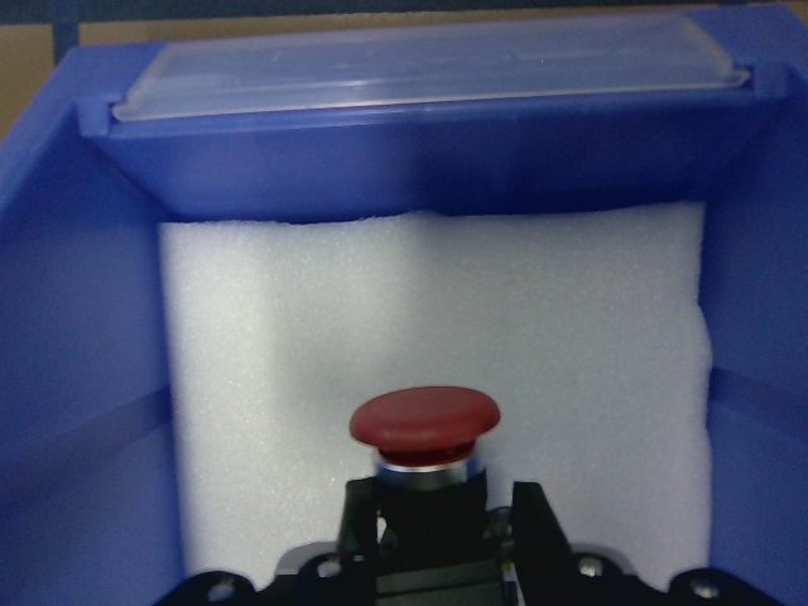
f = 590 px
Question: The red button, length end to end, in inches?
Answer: 1.5

